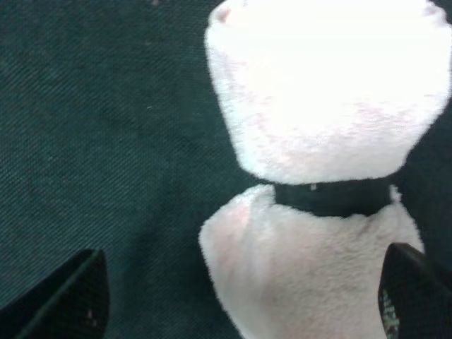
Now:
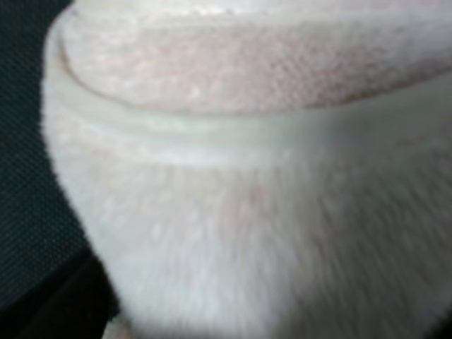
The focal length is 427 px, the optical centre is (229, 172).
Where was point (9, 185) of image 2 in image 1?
[144, 131]
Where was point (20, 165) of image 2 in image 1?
[152, 118]
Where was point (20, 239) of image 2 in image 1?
[146, 169]
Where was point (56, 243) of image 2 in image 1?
[169, 171]
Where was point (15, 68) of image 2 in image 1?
[156, 55]
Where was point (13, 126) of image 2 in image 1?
[150, 92]
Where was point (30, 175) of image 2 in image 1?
[157, 124]
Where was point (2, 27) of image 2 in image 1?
[150, 31]
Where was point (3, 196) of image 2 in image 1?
[139, 139]
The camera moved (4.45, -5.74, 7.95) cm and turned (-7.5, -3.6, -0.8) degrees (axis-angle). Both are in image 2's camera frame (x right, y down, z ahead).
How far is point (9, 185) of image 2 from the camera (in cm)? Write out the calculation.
Match in image 1: (144, 131)
Lens distortion: small
Corrected for the turn = (144, 131) rotated by (7.5, 3.6, 0.8) degrees = (171, 73)
Shift in x = 171 - 9 = 162 px
Pixels from centre = 171 - 229 = -58 px
Depth = (focal length · move right - pixels from centre · move ahead) / shift = (427 · 4.45 - (-58) · 7.95) / 162 = (1900.15 - (-461.1)) / 162 = 2361.25 / 162 = 14.6 cm
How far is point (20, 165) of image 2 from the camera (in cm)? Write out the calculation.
Match in image 1: (152, 118)
Lens distortion: small
Corrected for the turn = (152, 118) rotated by (7.5, 3.6, 0.8) degrees = (179, 60)
Shift in x = 179 - 20 = 159 px
Pixels from centre = 179 - 229 = -50 px
Depth = (focal length · move right - pixels from centre · move ahead) / shift = (427 · 4.45 - (-50) · 7.95) / 159 = (1900.15 - (-397.5)) / 159 = 2297.65 / 159 = 14.5 cm
